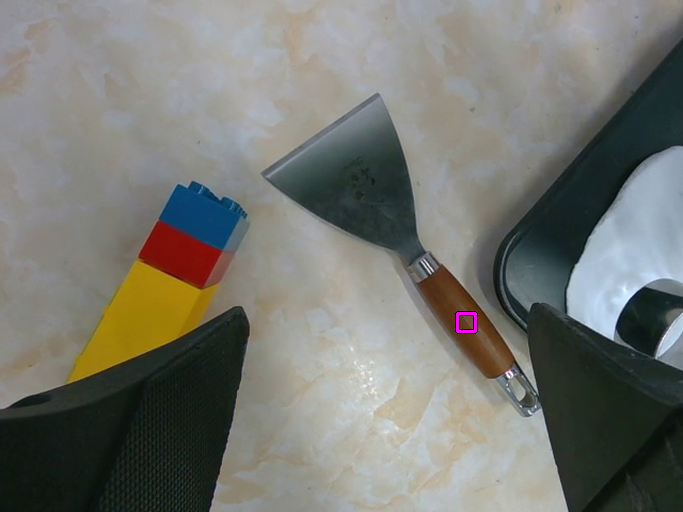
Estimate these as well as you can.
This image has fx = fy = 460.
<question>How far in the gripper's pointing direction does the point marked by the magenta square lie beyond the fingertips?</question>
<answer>About 2.7 inches along the axis.</answer>
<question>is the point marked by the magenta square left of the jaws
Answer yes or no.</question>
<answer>no</answer>
